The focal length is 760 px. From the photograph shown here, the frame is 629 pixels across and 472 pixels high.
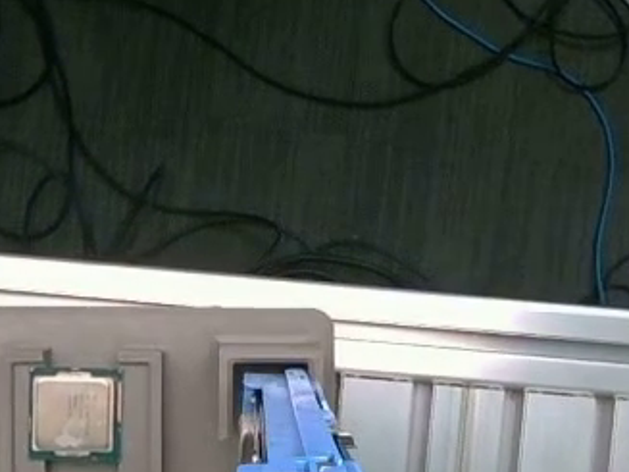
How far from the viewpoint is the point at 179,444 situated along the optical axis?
304 mm

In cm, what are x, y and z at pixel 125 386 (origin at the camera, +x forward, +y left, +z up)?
(29.7, 7.5, -6.0)

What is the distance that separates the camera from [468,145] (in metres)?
1.149

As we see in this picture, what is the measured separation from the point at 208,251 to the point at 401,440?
820mm

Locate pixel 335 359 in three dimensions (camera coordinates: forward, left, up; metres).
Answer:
(0.320, -0.009, -0.052)

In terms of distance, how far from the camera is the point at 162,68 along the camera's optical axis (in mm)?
1126

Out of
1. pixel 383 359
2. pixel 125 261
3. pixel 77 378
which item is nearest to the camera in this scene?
pixel 77 378

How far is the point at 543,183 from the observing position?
3.783 feet

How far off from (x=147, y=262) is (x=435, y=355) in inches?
33.07

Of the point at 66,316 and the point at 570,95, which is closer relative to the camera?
the point at 66,316

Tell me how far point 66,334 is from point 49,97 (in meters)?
0.899

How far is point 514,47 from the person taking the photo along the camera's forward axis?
1161 millimetres

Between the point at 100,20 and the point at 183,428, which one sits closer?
the point at 183,428

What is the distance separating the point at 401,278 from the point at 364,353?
81.7 cm

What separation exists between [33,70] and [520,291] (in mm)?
790

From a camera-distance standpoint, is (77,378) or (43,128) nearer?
(77,378)

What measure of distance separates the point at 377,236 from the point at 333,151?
140 mm

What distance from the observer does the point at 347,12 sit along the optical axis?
1146 millimetres

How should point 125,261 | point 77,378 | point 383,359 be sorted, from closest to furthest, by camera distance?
1. point 77,378
2. point 383,359
3. point 125,261

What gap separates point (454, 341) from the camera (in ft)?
1.074

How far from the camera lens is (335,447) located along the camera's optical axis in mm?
152

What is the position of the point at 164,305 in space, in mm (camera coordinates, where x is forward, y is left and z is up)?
(313, 63, -29)

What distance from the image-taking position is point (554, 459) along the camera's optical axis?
326 millimetres
